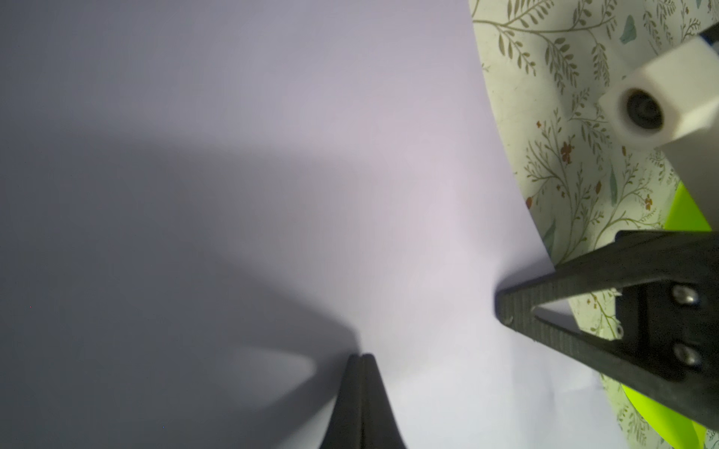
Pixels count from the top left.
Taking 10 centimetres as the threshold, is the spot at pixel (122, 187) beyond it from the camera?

nope

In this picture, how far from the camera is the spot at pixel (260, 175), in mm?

~78 millimetres

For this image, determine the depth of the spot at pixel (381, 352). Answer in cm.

~9.9 centimetres

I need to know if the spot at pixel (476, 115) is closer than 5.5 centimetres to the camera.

nope

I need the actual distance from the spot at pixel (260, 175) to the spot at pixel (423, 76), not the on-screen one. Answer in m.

~0.073 metres

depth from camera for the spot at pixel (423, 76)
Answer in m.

~0.100 metres

